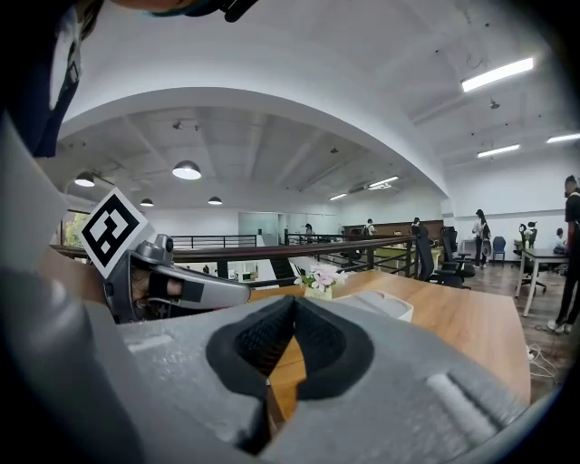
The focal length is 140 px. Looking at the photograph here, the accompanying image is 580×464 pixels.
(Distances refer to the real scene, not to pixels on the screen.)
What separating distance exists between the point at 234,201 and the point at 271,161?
2191 millimetres

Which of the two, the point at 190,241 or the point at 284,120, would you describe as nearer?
the point at 284,120

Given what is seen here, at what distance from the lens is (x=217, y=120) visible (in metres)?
2.15

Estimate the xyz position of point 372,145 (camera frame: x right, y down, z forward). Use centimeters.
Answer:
(101.4, -104.9, 144.0)

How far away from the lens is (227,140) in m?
2.83

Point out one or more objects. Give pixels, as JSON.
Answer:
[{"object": "box", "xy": [385, 306]}]

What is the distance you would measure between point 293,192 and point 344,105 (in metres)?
4.88

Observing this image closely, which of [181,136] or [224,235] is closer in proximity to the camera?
[181,136]

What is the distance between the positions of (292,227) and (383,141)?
474.7 cm

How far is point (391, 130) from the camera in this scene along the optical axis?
4.916 ft

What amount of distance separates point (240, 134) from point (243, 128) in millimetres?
243

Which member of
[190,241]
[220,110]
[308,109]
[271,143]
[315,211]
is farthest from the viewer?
[315,211]

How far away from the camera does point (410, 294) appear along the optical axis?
0.53m

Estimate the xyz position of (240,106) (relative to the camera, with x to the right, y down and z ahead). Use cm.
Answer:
(-44.3, -103.3, 89.5)

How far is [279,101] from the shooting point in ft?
2.96

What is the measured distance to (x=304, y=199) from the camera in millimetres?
6072

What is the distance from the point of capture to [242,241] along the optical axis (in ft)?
17.11

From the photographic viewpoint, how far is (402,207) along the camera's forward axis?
4.57m
